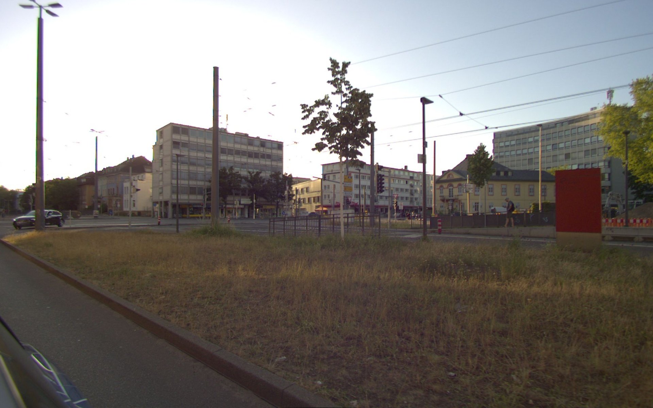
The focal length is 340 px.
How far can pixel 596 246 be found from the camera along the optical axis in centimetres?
800

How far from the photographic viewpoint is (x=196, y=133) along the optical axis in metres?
74.6

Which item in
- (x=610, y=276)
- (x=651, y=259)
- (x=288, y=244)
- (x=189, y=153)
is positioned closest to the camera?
(x=610, y=276)

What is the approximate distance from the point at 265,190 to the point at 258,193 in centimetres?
188

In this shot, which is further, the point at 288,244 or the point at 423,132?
the point at 288,244

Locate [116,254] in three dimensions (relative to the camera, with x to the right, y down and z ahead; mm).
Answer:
(-6492, 1595, 10723)

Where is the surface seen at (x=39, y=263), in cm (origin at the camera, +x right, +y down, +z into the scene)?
(-728, 153, 876)

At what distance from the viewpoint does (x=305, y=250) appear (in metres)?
9.94

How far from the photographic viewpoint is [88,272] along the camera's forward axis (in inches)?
295

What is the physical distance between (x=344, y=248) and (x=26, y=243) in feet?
43.5

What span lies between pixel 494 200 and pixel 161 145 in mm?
76364

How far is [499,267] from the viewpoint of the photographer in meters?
6.99

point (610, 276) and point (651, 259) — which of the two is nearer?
point (610, 276)

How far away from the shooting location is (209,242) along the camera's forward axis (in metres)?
14.5

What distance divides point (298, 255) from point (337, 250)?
3.75 ft

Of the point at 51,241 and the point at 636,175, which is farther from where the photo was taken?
the point at 636,175

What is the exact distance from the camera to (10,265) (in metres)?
9.26

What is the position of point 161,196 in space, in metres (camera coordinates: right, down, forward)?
(-35.04, -1.44, 74.29)

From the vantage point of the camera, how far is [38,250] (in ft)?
36.6

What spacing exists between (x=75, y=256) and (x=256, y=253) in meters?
5.03

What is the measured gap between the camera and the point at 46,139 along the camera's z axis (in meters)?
22.1

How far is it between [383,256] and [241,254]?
443 centimetres

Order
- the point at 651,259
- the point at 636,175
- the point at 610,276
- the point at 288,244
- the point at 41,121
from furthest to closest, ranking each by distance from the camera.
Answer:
the point at 636,175 > the point at 41,121 > the point at 288,244 > the point at 651,259 > the point at 610,276
